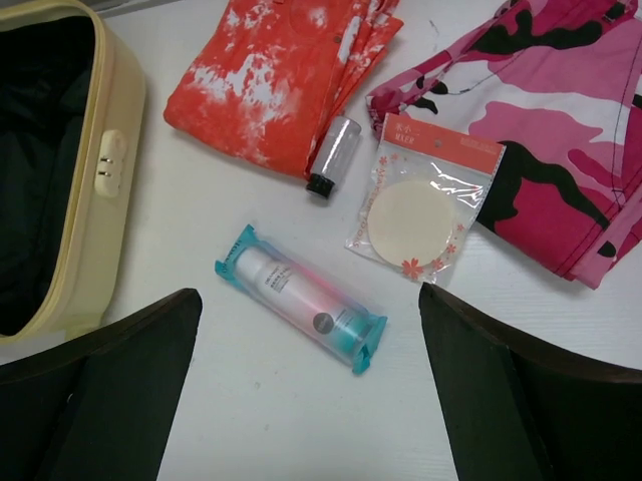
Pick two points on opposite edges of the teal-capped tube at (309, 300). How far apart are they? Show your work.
Actual size ≈ 19.0 cm
Endpoints: (233, 246), (376, 349)
Size in the image = √((376 - 233)² + (349 - 246)²) = 176 px
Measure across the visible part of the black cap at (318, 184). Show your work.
Actual size ≈ 2.6 cm
Endpoints: (309, 181), (332, 190)
Size in the image = √((332 - 309)² + (190 - 181)²) = 25 px
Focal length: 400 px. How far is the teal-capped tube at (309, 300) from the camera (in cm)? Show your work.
Depth = focal length × actual size / size in the image = 400 × 19.0 / 176 = 43.2 cm
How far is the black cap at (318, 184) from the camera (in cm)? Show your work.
Depth = focal length × actual size / size in the image = 400 × 2.6 / 25 = 41.6 cm
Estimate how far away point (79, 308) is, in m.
0.452
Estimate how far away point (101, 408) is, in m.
0.084
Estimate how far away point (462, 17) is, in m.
0.455
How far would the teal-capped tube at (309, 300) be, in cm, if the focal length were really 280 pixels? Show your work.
Depth = focal length × actual size / size in the image = 280 × 19.0 / 176 = 30.2 cm
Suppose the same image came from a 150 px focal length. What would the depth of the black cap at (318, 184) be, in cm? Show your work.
Depth = focal length × actual size / size in the image = 150 × 2.6 / 25 = 15.6 cm
